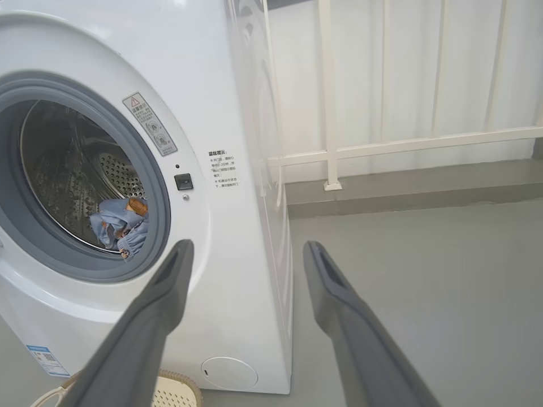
Question: The spot at pixel (352, 125) and the spot at pixel (539, 371): which is further from the camera?
Answer: Probably the spot at pixel (352, 125).

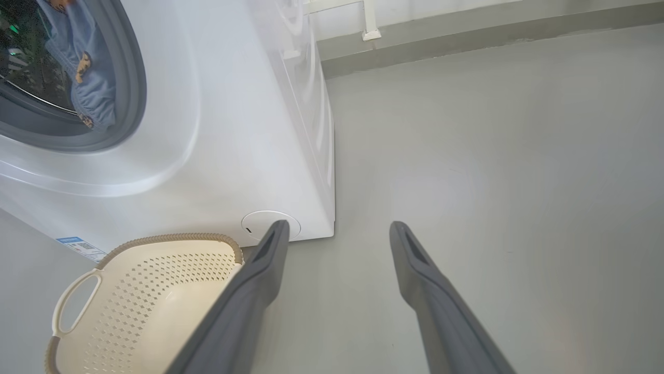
Question: The spot at pixel (216, 127) and the spot at pixel (534, 97): which is further from the camera?
Answer: Probably the spot at pixel (534, 97).

